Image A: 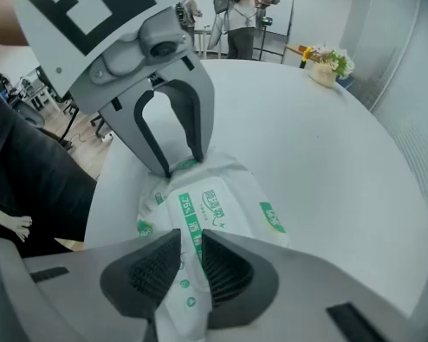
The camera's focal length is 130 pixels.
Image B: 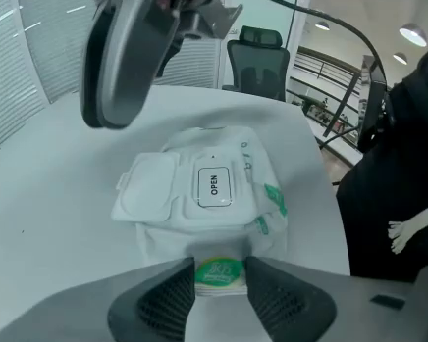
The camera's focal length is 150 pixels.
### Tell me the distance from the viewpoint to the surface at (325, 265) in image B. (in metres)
0.124 meters.

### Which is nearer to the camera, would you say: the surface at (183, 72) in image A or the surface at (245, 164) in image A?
That's the surface at (183, 72) in image A.

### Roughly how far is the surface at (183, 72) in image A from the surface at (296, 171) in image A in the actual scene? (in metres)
0.216 meters

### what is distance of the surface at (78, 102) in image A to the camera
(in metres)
The camera is 0.069 meters from the surface at (78, 102) in image A.

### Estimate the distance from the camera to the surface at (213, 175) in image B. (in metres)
Roughly 0.126 meters from the viewpoint.

